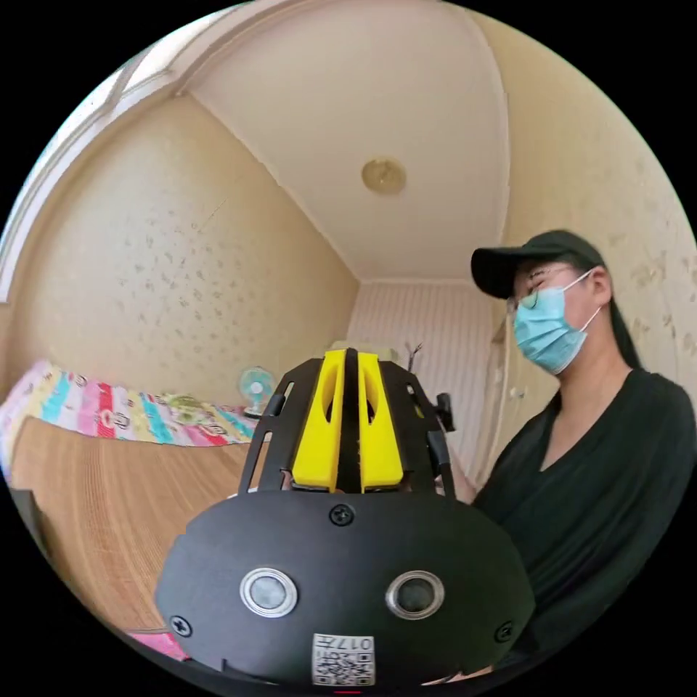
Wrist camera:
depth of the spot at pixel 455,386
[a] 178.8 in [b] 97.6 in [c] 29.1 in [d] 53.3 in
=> b
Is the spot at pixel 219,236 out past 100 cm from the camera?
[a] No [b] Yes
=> b
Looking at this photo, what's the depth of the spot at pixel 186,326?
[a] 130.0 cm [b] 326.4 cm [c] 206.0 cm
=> a
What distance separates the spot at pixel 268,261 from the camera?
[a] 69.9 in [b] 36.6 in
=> a
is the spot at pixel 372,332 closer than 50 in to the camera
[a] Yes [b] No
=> b
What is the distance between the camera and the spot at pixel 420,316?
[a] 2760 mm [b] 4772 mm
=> a
